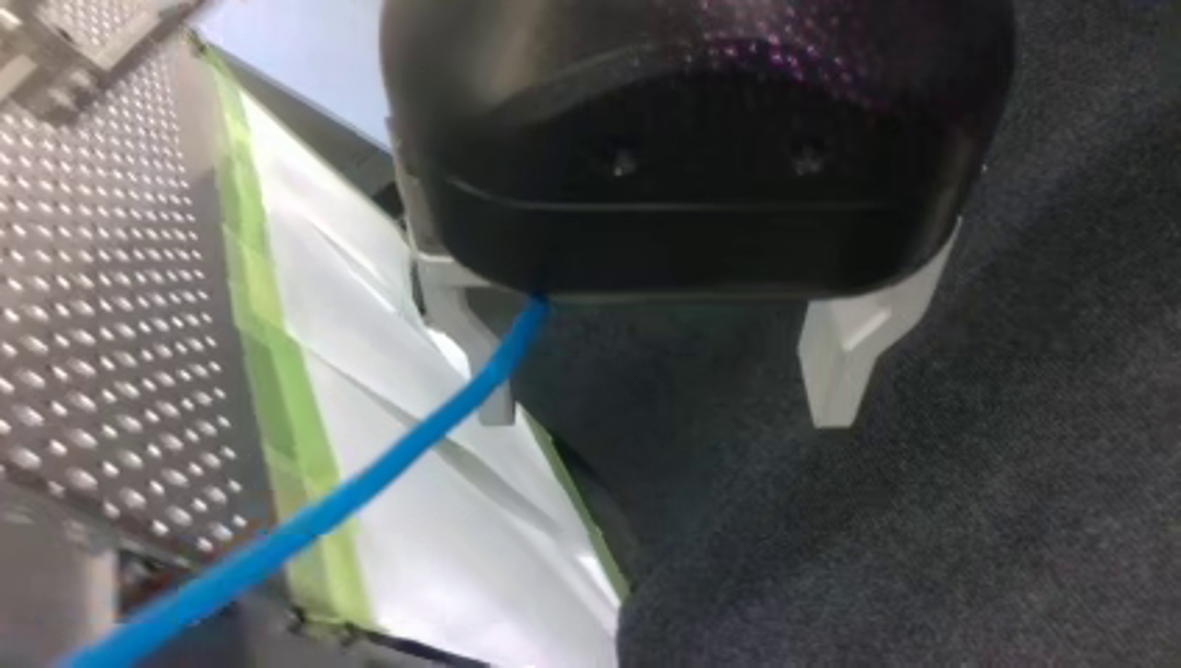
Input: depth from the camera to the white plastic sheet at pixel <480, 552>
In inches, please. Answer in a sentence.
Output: The white plastic sheet at pixel <480, 552> sits about 22.1 inches away.
